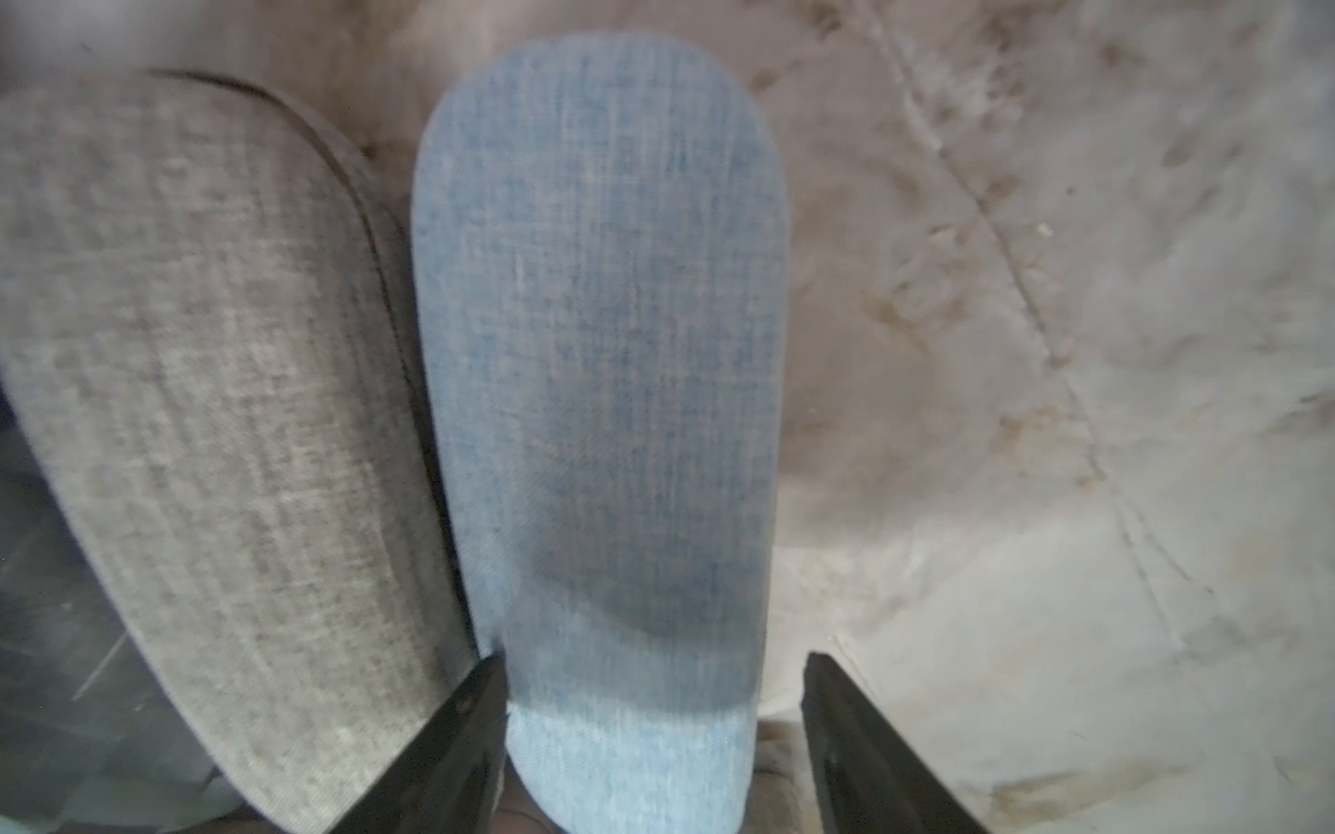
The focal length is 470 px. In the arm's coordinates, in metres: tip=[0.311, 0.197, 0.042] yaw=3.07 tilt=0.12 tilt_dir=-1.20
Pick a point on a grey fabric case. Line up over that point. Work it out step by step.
Grey fabric case: pixel (217, 397)
Where the gripper would land: (661, 682)
Gap right in the image ≈ -0.062 m
Gap up in the image ≈ 0.060 m
Image right, in the arm's axes = (cos(yaw), sin(yaw)) = (cos(3.07), sin(3.07)) = (-0.997, 0.072)
Image up, in the arm's axes = (-sin(yaw), cos(yaw)) = (-0.072, -0.997)
Move = gap right × image right + gap up × image up = -0.062 × (-0.997, 0.072) + 0.060 × (-0.072, -0.997) = (0.057, -0.064) m
New position = tip + move = (0.311, 0.197) + (0.057, -0.064) = (0.368, 0.133) m
Length of the move = √(0.057² + (-0.064)²) = 0.086 m
Lined up to begin with (within 0.02 m)? 0.086 ≥ 0.02, so no
